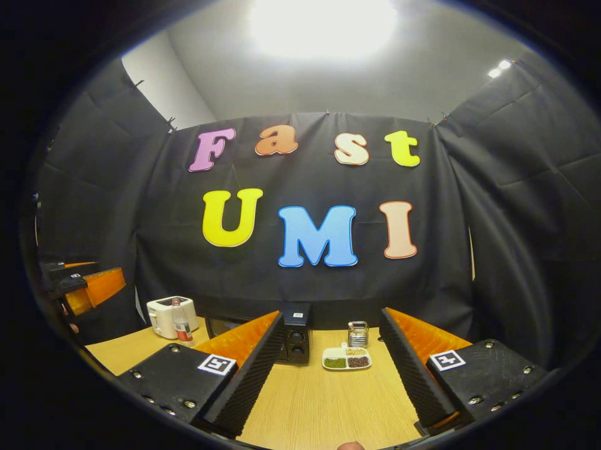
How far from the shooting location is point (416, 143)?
93.6 cm

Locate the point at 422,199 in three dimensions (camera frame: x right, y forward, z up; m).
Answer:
(0.597, 0.853, 0.152)

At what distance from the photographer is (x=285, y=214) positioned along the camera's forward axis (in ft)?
2.93

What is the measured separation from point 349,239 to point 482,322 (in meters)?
0.85

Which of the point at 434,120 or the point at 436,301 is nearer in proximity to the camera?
the point at 436,301

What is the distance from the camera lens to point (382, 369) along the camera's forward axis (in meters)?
0.43

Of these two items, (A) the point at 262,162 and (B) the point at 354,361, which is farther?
(A) the point at 262,162

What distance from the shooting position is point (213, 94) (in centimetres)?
192.7

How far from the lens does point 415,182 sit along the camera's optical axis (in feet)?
2.88

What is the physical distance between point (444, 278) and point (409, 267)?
201mm

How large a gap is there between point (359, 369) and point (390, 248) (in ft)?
1.91

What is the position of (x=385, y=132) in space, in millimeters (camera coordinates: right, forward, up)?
(476, 975, 618)

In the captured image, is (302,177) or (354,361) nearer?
(354,361)

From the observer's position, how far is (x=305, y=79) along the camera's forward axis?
1776 millimetres

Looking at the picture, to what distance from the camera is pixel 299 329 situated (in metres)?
0.50

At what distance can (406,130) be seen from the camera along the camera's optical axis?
971mm

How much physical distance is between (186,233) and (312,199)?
2.217 ft
